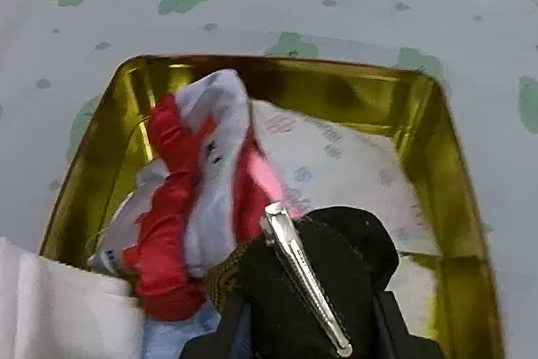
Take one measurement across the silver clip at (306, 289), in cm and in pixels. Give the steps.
True size ≈ 4.0 cm
Opposite edges: (269, 205), (331, 344)
Size in the image = √((331 − 269)² + (344 − 205)²) = 152 px
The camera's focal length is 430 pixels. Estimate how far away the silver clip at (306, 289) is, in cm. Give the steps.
Distance from the camera = focal length × true size ÷ size in the image = 430 × 4.0 ÷ 152 = 11.3 cm
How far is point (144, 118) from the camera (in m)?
0.234
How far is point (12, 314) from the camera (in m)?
0.099
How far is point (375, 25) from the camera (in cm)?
32.7
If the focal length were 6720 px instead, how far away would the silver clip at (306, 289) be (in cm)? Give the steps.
Distance from the camera = focal length × true size ÷ size in the image = 6720 × 4.0 ÷ 152 = 176.8 cm
